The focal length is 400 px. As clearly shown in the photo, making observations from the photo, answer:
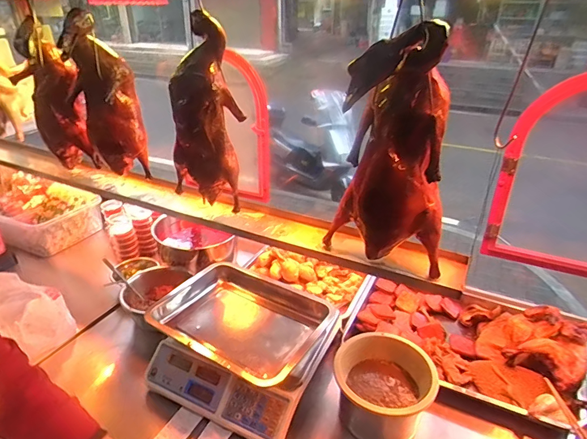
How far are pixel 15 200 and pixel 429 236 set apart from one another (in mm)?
1471

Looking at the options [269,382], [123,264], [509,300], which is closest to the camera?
[269,382]

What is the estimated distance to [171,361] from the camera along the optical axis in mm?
859

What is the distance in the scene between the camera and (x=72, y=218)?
4.549ft

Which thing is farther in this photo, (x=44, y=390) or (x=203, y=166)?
(x=203, y=166)

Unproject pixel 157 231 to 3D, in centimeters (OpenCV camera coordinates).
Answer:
(-42.0, 3.8, 122.4)

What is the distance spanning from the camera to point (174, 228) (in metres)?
1.25

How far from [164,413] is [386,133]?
703 millimetres

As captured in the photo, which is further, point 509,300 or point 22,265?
point 22,265

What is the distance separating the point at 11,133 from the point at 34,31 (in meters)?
0.42

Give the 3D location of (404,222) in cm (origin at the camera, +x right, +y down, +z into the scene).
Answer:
(18.9, 0.5, 67.3)

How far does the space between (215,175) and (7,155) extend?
1113 millimetres

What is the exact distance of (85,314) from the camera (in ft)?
5.10

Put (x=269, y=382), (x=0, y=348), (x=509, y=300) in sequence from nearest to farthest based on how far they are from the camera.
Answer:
1. (x=0, y=348)
2. (x=269, y=382)
3. (x=509, y=300)

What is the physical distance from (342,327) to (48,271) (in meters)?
1.10

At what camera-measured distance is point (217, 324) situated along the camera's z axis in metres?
0.90

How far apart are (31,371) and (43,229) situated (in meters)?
0.87

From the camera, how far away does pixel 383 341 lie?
0.83m

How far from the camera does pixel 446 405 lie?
835 mm

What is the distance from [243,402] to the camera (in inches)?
30.76

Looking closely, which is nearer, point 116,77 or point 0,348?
point 0,348

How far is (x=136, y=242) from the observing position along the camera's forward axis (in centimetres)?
131.8

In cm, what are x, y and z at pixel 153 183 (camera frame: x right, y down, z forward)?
(-36.8, -9.6, 103.9)
